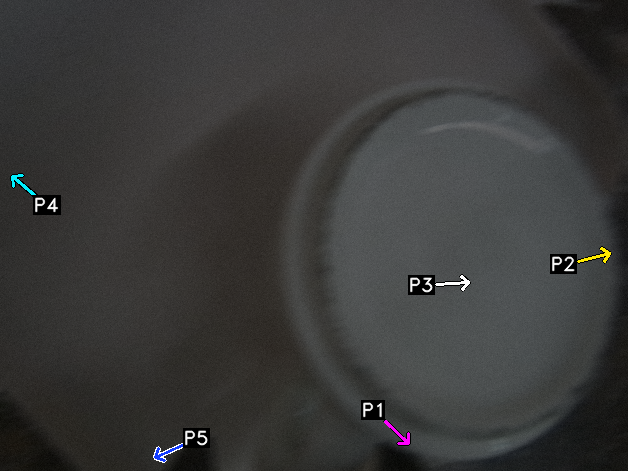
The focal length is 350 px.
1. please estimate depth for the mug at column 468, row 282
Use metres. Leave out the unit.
0.076
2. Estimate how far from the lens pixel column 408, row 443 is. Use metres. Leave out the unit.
0.070
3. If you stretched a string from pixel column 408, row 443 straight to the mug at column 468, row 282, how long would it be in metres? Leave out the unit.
0.034
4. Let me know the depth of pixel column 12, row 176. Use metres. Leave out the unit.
0.133
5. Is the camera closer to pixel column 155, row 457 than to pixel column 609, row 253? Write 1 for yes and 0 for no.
0
